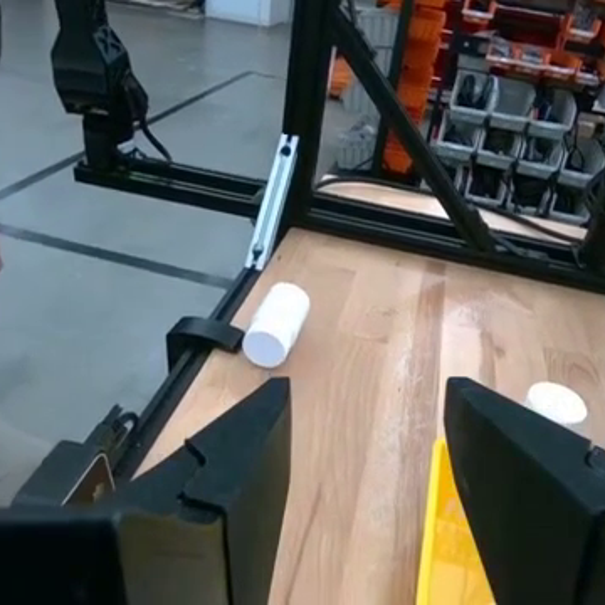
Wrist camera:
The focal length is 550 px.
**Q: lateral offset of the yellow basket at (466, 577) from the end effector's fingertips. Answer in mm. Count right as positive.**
76

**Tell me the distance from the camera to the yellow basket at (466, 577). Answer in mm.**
307

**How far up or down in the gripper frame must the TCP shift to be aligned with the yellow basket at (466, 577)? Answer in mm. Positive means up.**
-197

